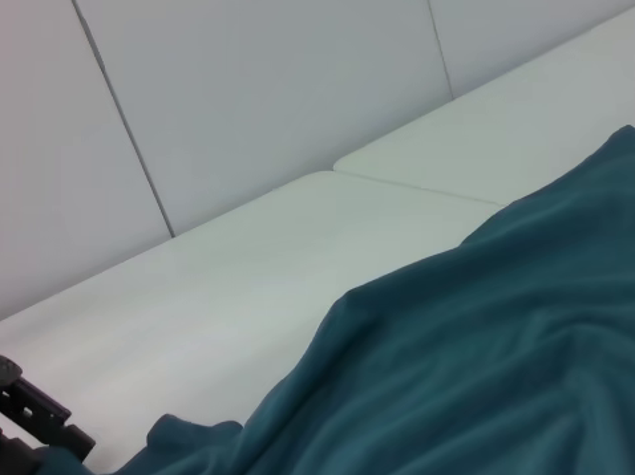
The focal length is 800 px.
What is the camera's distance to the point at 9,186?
75.7 cm

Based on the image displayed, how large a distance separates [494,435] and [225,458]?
13.2 cm

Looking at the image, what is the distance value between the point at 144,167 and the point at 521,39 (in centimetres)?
51.5

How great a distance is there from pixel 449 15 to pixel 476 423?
674 mm

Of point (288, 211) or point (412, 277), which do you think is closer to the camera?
point (412, 277)

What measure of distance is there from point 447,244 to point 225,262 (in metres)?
0.218

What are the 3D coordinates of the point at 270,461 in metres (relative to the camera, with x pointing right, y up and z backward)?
(-0.023, -0.109, -0.399)

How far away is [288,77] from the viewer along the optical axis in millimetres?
869

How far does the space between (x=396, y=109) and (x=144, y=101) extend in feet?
1.000

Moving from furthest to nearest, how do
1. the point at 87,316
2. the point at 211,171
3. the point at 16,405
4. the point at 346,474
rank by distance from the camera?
1. the point at 211,171
2. the point at 87,316
3. the point at 16,405
4. the point at 346,474

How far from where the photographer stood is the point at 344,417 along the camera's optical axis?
0.425 metres

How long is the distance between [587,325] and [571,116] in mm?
392

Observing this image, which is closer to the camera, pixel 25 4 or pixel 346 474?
pixel 346 474

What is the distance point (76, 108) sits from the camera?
2.524 ft

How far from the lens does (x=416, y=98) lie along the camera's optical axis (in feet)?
3.150

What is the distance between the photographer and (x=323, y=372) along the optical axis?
0.463m

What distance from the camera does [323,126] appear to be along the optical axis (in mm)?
903

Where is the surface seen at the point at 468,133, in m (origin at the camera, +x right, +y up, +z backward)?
(0.157, 0.108, -0.829)

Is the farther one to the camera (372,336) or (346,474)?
(372,336)

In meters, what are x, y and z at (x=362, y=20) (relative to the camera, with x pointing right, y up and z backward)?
(0.050, 0.244, -0.897)

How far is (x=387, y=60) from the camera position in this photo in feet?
3.040

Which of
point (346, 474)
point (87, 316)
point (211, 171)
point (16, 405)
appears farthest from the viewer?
point (211, 171)

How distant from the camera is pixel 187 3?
0.798 metres
